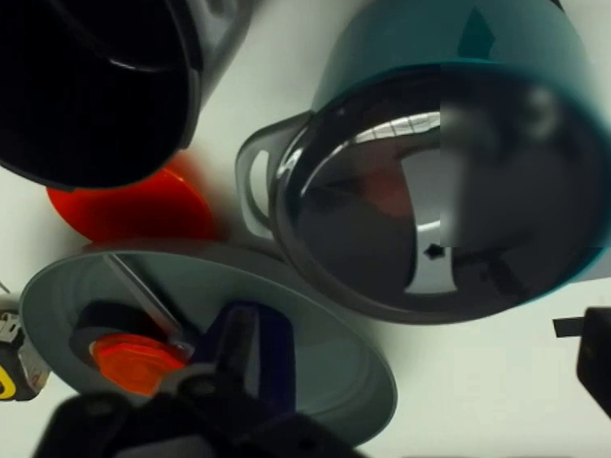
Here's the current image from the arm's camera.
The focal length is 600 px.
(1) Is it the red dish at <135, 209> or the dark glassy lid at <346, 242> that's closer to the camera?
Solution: The dark glassy lid
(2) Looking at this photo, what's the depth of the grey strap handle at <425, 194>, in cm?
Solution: Roughly 19.1 cm
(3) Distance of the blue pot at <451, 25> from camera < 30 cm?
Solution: Yes
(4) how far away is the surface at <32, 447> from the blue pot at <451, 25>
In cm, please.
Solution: Roughly 63.9 cm
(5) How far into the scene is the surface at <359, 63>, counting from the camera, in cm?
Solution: Roughly 19.1 cm
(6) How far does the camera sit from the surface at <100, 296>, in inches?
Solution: Roughly 15.6 in
